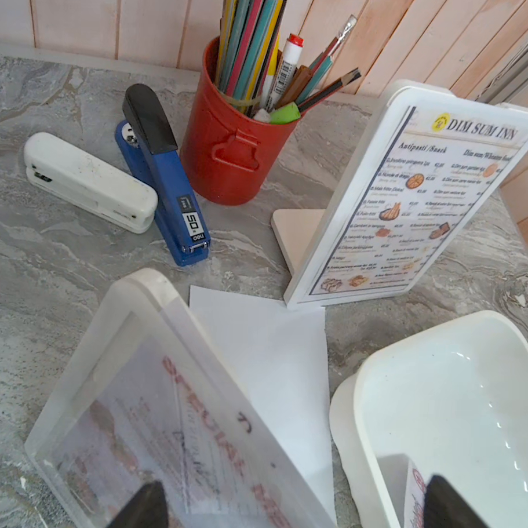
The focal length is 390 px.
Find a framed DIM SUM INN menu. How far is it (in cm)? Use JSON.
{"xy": [440, 148], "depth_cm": 28.7}
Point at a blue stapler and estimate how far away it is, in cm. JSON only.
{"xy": [143, 134], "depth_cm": 33.2}
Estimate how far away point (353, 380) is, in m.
0.313
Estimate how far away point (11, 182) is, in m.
0.321
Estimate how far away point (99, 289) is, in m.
0.319
